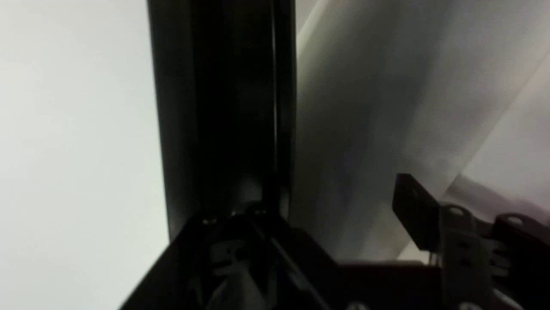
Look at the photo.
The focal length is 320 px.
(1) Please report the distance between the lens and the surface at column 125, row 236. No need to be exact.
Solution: 69 cm
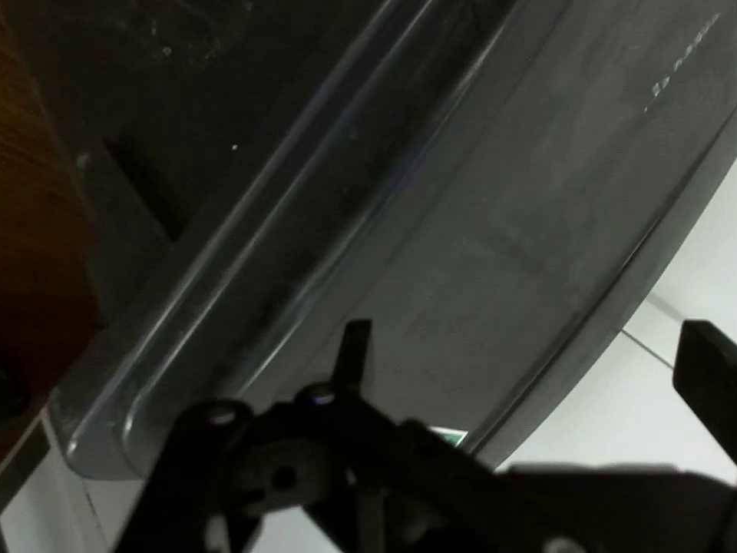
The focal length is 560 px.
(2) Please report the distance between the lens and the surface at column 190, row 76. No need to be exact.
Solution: 43 cm
